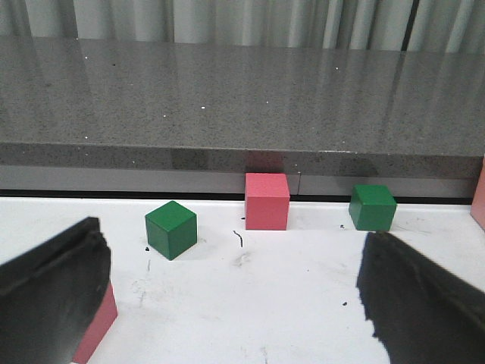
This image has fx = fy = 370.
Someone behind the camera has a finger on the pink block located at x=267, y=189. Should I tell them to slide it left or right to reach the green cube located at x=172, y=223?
left

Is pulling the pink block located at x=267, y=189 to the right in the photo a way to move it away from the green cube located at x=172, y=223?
yes

